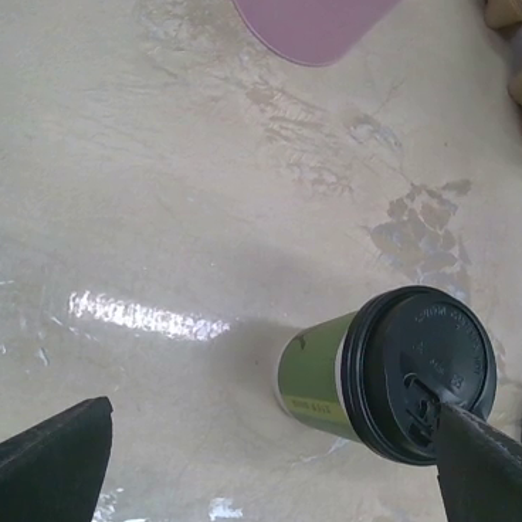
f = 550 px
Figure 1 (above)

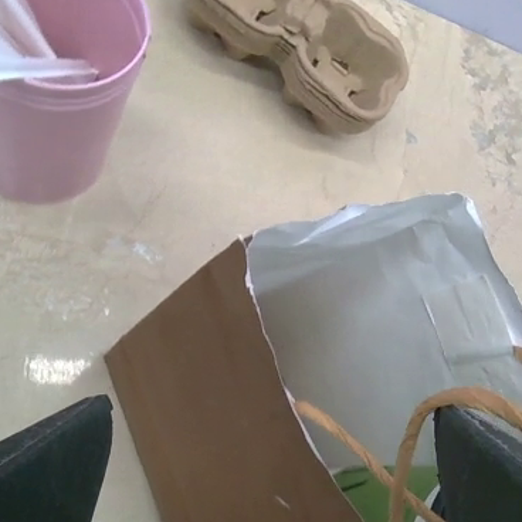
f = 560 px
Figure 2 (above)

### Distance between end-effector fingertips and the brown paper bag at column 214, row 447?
Around 153 mm

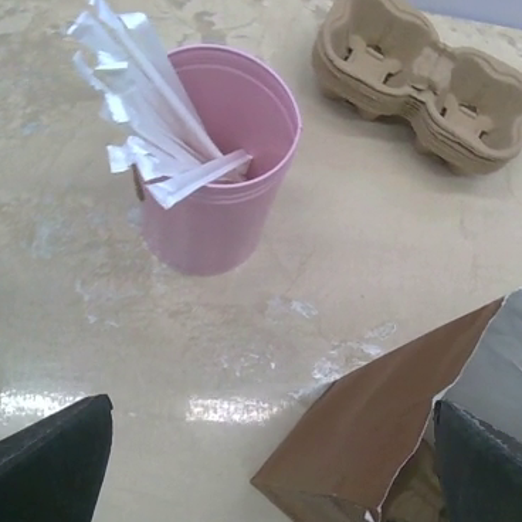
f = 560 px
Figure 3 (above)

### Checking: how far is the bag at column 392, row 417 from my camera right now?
Around 243 mm

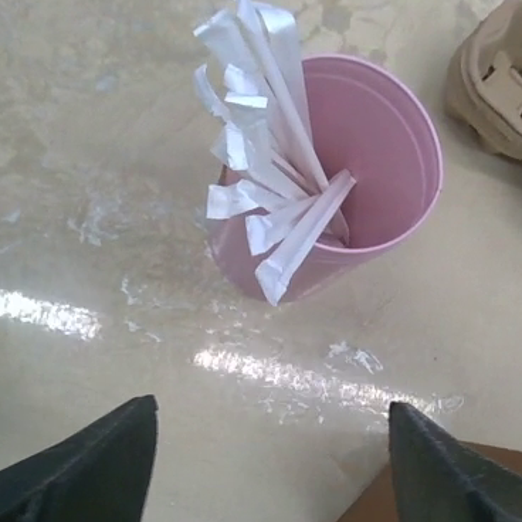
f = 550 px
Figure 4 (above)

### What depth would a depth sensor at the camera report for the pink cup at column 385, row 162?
Around 340 mm

